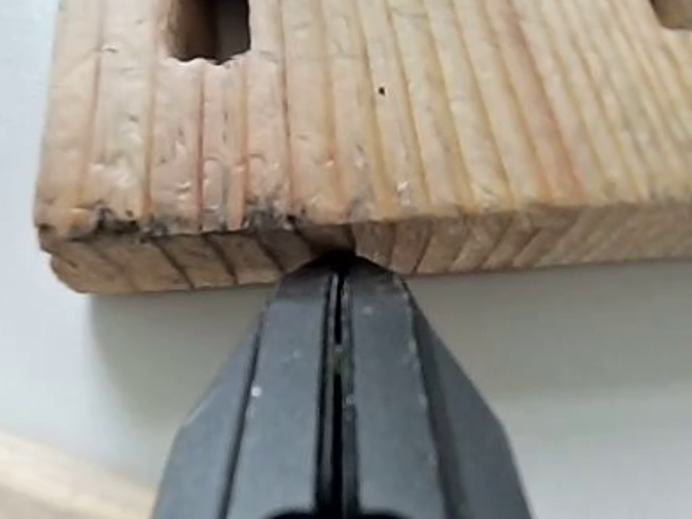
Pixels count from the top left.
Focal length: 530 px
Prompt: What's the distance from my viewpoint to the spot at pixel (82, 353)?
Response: Approximately 3.6 inches.

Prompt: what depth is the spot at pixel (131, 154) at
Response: The camera is 3.5 inches from the spot at pixel (131, 154).

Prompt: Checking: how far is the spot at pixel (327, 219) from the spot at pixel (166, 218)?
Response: Somewhere around 1.0 inches.

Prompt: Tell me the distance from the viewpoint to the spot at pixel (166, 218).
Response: Roughly 3.3 inches.

